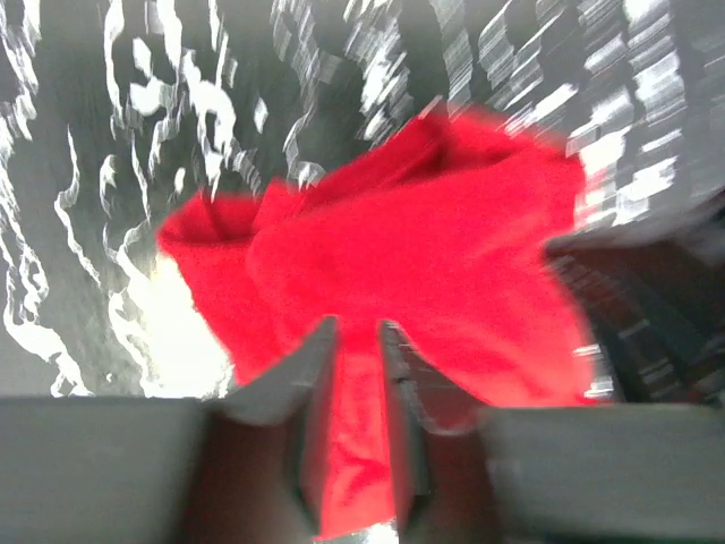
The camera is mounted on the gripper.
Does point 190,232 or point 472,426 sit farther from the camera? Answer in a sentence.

Point 190,232 sits farther back.

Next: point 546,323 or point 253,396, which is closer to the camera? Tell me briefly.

Closer: point 253,396

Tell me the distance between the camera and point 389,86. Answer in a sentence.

The depth is 10.1 inches.

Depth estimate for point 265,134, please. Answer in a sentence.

That's 9.8 inches.

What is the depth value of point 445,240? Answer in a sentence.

I'd say 8.7 inches.

